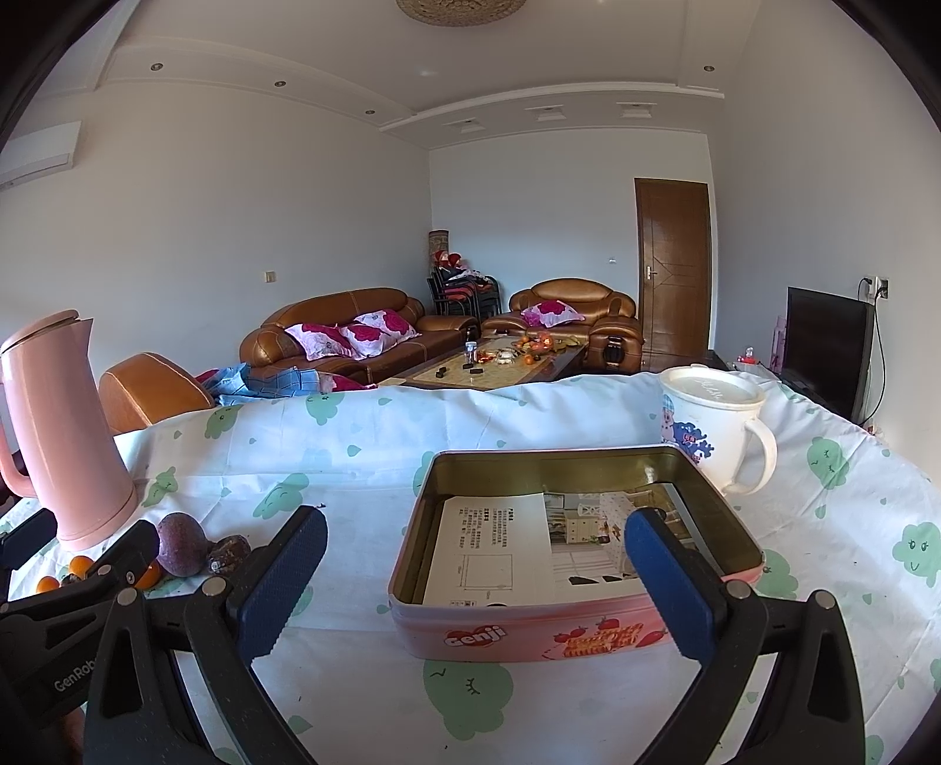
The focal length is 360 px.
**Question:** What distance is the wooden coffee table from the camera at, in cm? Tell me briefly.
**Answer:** Estimated at 195.0 cm.

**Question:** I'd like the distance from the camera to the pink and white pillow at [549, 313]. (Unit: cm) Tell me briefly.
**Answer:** 336.6 cm.

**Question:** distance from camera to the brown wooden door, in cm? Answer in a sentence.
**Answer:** It's about 328.9 cm away.

